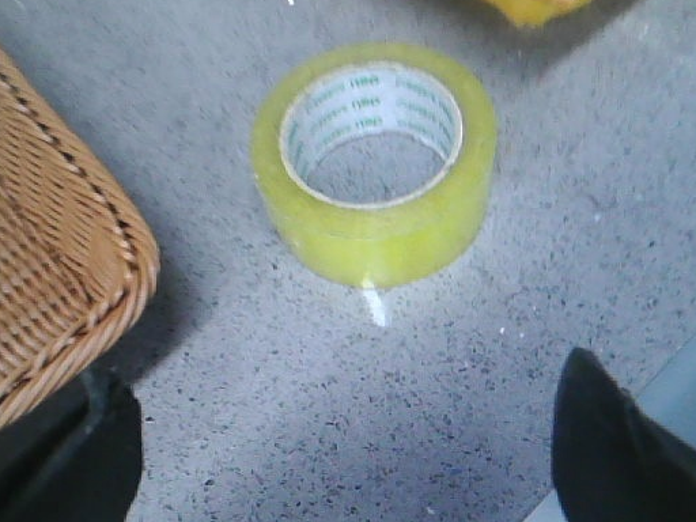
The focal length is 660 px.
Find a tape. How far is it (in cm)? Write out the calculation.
Position in the image: (370, 89)
Edge pixels: (373, 44), (373, 287)
Apparent size = 287 - 44 = 243 px
Actual size ~ 11.7 cm
Distance = focal length * actual size / apparent size = 660 * 11.7 / 243 = 31.8 cm
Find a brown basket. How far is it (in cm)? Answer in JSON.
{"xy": [44, 252], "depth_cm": 32.5}
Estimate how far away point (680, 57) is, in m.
0.35
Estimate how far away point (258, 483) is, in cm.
27.8
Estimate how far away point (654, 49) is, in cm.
35.9
